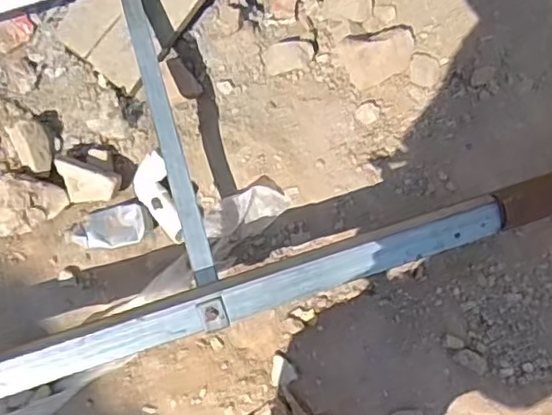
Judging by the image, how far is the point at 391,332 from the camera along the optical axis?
1.148 metres

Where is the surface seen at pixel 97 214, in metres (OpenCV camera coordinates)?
(-0.358, 0.014, 1.210)

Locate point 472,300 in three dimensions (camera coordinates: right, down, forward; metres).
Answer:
(0.378, 0.178, 1.160)

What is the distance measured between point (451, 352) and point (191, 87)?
76.6 cm

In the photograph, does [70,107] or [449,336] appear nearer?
[449,336]

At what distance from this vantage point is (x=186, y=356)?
1146 millimetres

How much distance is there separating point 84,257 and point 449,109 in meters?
0.803

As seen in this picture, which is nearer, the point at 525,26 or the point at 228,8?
the point at 525,26

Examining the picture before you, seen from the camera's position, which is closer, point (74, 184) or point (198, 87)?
point (74, 184)

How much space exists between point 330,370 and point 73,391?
488 millimetres

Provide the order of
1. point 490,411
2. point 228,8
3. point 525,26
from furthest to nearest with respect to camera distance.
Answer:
1. point 228,8
2. point 525,26
3. point 490,411

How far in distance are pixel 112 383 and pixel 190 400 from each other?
153mm

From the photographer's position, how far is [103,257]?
3.944 ft

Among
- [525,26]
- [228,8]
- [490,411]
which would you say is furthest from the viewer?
[228,8]

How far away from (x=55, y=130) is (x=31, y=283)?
324mm

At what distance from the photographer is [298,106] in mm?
1326

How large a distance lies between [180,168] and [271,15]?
22.06 inches

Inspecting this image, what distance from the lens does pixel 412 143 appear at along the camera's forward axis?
1240mm

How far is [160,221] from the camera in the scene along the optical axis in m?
1.209

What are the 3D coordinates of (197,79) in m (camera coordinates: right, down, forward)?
(-0.176, -0.286, 1.352)

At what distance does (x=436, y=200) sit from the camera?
3.914ft

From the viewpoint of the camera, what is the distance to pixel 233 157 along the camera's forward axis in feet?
4.163

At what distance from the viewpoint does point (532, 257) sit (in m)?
1.160
